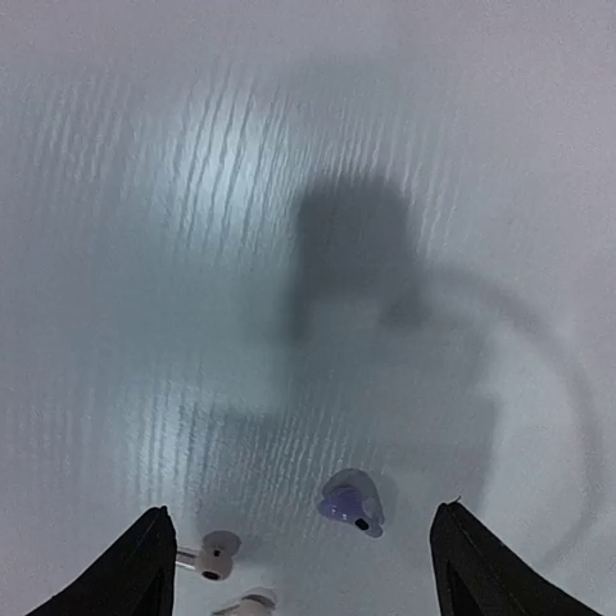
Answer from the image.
Query: Check whether the lavender earbud at pixel (x=352, y=501) sits less than 5 inches away from the jaw tips.
Result: yes
